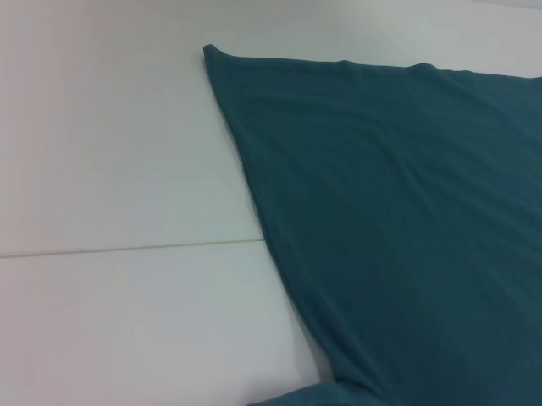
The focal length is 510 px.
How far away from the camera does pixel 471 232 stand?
0.454 m

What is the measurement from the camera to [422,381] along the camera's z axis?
329 mm

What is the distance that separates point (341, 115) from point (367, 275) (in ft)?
0.748

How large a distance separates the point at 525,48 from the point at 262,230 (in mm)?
679

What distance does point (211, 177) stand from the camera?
443mm

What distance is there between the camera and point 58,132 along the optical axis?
437 mm

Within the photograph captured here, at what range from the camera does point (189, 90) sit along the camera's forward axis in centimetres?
53.9

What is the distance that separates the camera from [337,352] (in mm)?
333

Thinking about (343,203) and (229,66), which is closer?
(343,203)

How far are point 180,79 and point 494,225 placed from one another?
34.3 cm

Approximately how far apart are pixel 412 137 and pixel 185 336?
1.150ft

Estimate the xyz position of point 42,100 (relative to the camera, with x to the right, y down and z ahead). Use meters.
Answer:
(-0.198, -0.095, 0.463)

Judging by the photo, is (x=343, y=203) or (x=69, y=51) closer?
(x=343, y=203)

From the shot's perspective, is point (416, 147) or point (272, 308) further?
point (416, 147)

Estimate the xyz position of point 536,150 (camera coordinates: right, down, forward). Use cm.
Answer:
(30.8, -6.3, 59.3)

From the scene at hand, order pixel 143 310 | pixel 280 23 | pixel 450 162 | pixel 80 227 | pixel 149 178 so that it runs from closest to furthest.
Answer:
pixel 143 310, pixel 80 227, pixel 149 178, pixel 450 162, pixel 280 23

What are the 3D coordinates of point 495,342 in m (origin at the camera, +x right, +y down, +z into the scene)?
(0.161, 0.096, 0.364)

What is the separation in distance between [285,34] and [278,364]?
512mm

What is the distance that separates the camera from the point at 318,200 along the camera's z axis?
17.49 inches

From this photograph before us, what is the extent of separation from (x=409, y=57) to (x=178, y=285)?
53.4cm

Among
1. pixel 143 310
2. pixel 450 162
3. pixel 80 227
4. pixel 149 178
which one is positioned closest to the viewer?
pixel 143 310

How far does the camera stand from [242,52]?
63.7cm

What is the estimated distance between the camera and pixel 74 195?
0.390 metres
